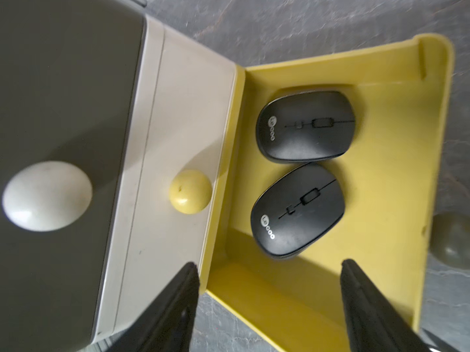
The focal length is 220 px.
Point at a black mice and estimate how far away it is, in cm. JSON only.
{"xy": [298, 209], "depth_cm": 18.3}
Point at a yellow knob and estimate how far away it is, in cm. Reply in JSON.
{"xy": [191, 187], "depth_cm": 14.8}
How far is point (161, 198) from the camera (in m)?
0.147
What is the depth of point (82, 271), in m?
0.119
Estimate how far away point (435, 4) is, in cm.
16.4
